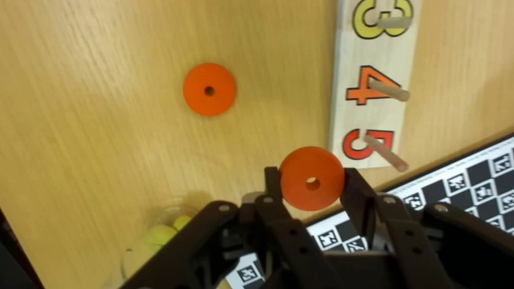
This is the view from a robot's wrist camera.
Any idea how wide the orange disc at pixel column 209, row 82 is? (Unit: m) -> approx. 0.036 m
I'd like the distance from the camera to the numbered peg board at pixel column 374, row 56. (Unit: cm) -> approx. 20.5 cm
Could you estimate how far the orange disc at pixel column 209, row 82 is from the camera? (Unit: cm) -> approx. 20.4 cm
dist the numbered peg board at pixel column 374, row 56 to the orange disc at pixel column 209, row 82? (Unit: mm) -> approx. 116 mm
